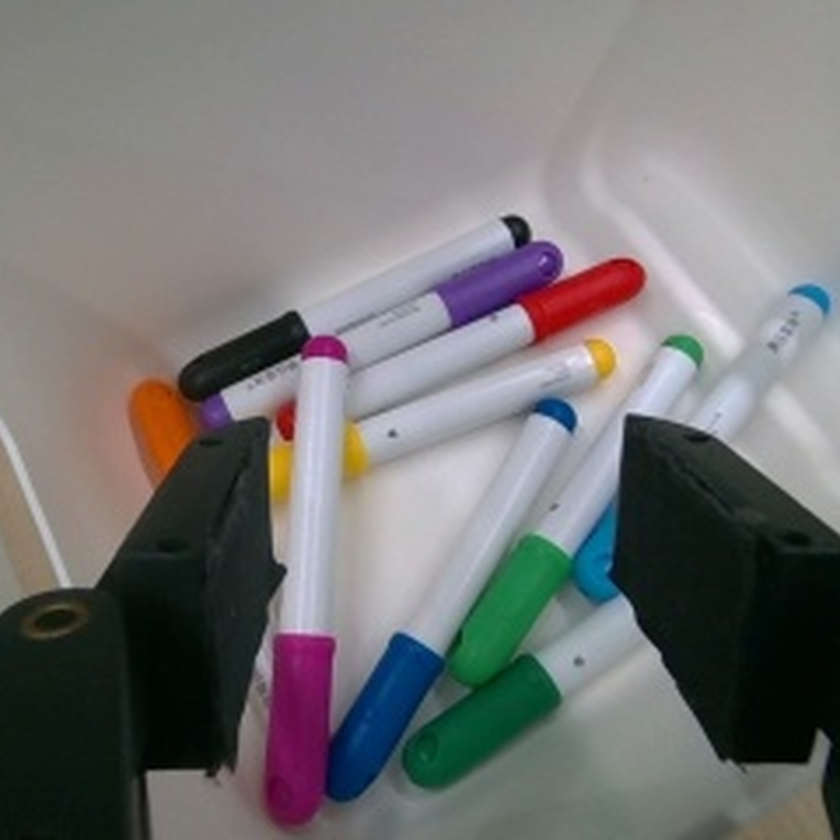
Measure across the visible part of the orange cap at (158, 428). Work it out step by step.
Actual size ~ 1.8 cm
Opposite edges: (134, 436), (191, 420)
Apparent size = sqrt((191 - 134)**2 + (436 - 420)**2) = 59 px
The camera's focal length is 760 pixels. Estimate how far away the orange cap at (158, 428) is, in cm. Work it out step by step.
Distance from the camera = focal length * actual size / apparent size = 760 * 1.8 / 59 = 23.2 cm
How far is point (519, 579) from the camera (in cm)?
21.9
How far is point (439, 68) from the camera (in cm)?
22.0
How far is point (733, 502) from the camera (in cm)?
7.7
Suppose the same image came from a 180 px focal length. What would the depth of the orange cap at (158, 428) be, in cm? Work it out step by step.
Distance from the camera = focal length * actual size / apparent size = 180 * 1.8 / 59 = 5.5 cm
